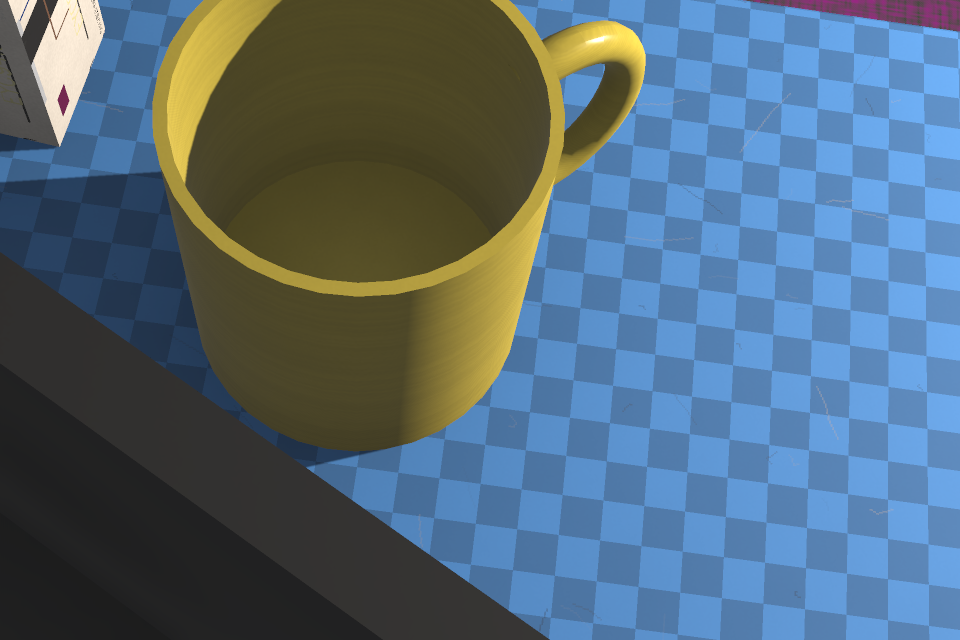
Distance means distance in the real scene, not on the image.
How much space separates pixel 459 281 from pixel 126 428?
110mm

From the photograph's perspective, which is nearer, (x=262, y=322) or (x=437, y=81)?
(x=262, y=322)

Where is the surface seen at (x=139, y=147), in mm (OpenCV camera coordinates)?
(-94, -48, 409)

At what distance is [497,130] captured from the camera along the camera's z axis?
36.0cm

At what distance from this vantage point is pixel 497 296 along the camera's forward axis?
0.323 metres

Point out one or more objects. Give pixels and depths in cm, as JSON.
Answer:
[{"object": "mug", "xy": [370, 196], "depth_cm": 40.4}]

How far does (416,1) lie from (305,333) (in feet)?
0.272

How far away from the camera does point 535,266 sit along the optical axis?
40.4 centimetres

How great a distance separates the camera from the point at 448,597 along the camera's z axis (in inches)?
7.62

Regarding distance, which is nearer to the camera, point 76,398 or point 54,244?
point 76,398

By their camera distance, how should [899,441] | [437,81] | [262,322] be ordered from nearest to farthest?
[262,322]
[437,81]
[899,441]

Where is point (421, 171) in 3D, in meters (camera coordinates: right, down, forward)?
(-0.016, -0.041, 0.406)

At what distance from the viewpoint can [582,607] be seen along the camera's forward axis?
36.7cm

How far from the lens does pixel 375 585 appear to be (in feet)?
0.635

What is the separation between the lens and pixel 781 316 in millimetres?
404

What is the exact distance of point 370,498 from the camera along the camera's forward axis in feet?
1.227

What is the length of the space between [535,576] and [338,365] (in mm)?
83

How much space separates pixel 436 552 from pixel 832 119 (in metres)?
0.173
